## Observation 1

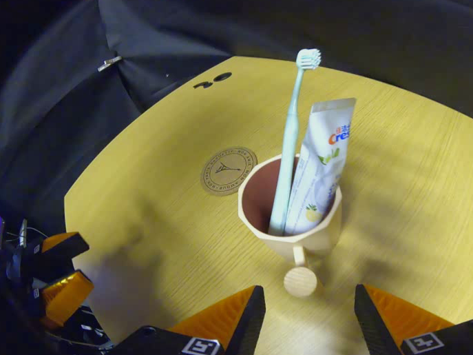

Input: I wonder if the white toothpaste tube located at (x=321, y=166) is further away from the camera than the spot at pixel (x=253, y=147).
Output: No
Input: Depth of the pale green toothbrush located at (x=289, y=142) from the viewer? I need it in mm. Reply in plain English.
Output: About 154 millimeters.
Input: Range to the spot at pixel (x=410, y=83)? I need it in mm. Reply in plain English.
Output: 275 millimeters from the camera.
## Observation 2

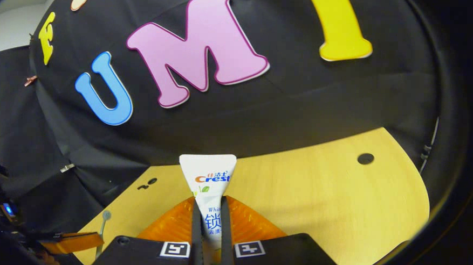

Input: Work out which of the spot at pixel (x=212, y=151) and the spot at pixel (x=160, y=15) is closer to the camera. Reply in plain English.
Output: The spot at pixel (x=160, y=15) is nearer the lens.
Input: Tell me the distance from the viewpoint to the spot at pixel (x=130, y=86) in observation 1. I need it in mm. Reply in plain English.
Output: It's 887 millimeters away.
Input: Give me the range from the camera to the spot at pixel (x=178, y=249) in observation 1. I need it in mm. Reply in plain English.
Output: The spot at pixel (x=178, y=249) in observation 1 sits about 280 millimeters away.
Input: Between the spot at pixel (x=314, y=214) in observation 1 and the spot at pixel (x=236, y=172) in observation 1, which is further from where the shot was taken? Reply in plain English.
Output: The spot at pixel (x=236, y=172) in observation 1 is deeper.
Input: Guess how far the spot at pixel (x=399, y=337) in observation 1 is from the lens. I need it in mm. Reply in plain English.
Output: 50 millimeters or so.
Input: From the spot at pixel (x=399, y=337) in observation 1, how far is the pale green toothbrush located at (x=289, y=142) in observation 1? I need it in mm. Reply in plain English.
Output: Close to 151 millimeters.
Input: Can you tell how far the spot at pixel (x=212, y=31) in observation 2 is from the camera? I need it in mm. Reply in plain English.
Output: It's roughly 374 millimeters from the lens.
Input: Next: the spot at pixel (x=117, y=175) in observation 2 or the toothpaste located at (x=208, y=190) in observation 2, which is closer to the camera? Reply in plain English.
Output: The toothpaste located at (x=208, y=190) in observation 2, by the look of it.
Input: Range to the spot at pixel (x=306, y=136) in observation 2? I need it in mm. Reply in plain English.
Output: It's roughly 549 millimeters from the lens.
